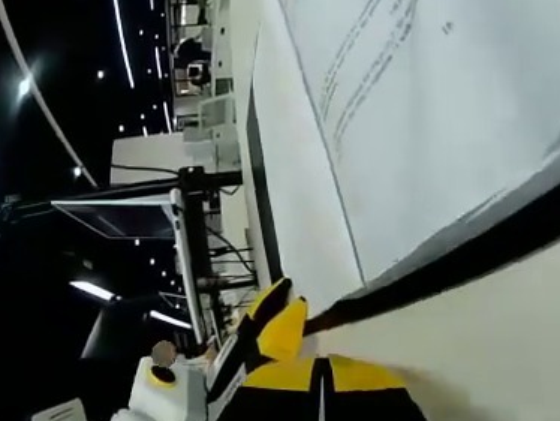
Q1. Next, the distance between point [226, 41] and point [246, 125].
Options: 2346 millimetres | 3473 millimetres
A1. 2346 millimetres

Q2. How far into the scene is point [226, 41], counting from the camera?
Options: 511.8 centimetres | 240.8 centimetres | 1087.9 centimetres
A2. 240.8 centimetres

